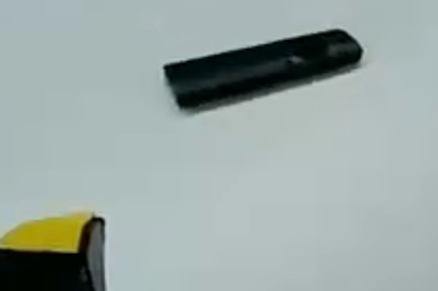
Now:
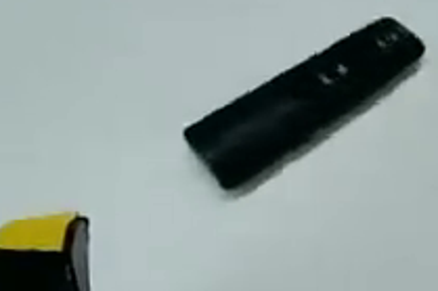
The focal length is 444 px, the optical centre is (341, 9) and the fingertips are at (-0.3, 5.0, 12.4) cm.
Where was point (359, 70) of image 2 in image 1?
[310, 62]
